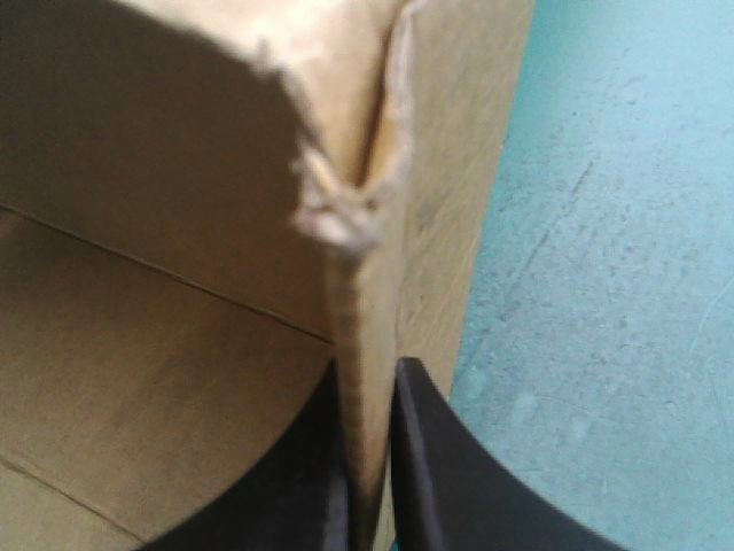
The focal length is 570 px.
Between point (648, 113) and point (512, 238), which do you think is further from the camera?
point (648, 113)

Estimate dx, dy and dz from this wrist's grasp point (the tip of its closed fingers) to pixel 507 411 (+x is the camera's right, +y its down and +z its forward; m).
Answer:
(0.056, 0.034, 0.108)

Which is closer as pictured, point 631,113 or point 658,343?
point 658,343

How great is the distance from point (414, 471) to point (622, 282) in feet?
0.702

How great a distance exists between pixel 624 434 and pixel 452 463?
17.2cm

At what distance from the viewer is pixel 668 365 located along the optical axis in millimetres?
236

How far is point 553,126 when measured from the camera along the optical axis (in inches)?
12.79

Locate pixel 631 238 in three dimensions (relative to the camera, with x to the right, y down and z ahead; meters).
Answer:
(0.128, -0.005, 0.274)

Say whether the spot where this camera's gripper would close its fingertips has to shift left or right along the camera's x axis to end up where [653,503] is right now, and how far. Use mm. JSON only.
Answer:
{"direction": "right", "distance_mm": 102}

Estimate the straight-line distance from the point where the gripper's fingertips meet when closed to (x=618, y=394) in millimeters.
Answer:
150

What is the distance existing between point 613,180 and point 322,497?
0.887 ft

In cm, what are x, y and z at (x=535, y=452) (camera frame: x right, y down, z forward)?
(6.5, 7.8, 21.9)

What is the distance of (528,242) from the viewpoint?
0.914ft

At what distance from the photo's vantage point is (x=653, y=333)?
0.245 m

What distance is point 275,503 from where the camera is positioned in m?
0.069

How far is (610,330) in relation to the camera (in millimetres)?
247

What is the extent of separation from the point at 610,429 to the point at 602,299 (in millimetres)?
60

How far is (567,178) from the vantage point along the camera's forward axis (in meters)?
0.300

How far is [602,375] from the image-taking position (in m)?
0.236

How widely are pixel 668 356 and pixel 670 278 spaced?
0.131 ft

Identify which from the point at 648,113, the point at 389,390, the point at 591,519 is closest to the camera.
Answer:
the point at 389,390

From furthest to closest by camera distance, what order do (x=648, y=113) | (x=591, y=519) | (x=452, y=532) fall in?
(x=648, y=113) → (x=591, y=519) → (x=452, y=532)

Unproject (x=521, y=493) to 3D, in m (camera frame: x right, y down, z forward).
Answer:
(0.020, 0.031, 0.072)

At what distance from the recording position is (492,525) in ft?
0.210

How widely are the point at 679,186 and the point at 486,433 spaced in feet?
0.543

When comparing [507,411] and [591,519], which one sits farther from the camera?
[507,411]

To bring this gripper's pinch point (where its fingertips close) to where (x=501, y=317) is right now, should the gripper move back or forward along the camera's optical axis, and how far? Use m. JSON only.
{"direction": "forward", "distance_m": 0.134}
